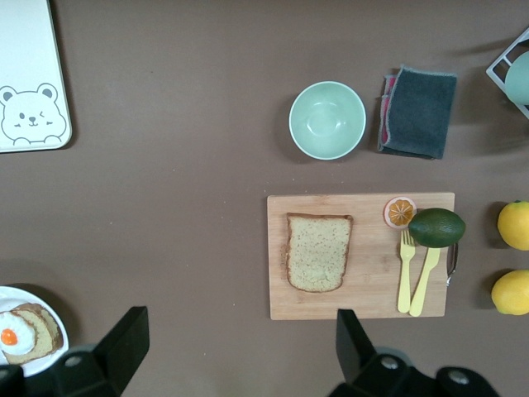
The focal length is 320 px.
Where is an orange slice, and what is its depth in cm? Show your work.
Position in the image: (401, 208)
Edges: (389, 225), (408, 197)
Size in pixels = √((408 − 389)² + (225 − 197)²) = 34 px
True size ≈ 5.7 cm
Distance = focal length × true size / size in pixels = 320 × 5.7 / 34 = 53.6 cm
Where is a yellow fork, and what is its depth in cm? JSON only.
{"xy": [407, 240], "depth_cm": 56.5}
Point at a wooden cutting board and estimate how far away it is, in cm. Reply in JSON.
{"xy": [368, 291], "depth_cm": 59.5}
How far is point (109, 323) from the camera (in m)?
0.632
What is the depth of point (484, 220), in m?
0.571
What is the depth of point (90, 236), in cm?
60.1
